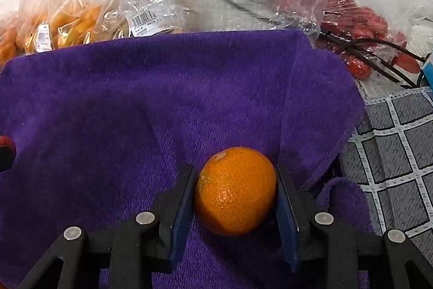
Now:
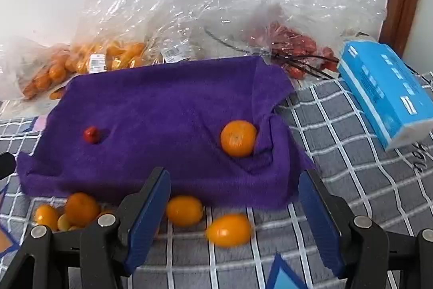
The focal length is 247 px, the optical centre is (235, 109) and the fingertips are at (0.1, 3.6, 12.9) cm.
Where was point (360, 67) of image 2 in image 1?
out of view
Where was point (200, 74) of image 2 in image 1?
[189, 59]
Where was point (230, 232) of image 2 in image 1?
out of view
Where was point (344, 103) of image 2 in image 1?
out of view
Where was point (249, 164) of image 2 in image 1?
[274, 281]
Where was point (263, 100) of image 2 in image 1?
[312, 130]
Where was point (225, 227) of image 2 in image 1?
out of view
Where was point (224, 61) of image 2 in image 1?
[235, 36]
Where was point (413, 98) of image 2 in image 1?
out of view
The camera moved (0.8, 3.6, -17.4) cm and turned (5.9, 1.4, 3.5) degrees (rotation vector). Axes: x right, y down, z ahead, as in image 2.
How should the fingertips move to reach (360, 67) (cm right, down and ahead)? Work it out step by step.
Match in image 1: out of view, so can't triangulate
Estimated depth ~ 30.0 cm
Right of the camera ~ 17.0 cm
Down from the camera ~ -5.7 cm
From the fingertips = (right, down, depth) - fingertips = (17.0, -5.7, 30.0) - (0.1, 3.6, 12.9) = (16.9, -9.3, 17.1) cm
Between the fingers? no
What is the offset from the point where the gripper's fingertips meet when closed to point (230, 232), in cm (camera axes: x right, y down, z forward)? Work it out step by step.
Match in image 1: out of view, so can't triangulate
Estimated depth ~ 20.1 cm
Right of the camera ~ -0.4 cm
Down from the camera ~ 10.9 cm
From the fingertips = (right, down, depth) - fingertips = (-0.4, 10.9, 20.1) - (0.1, 3.6, 12.9) = (-0.5, 7.3, 7.2) cm
Between the fingers? no
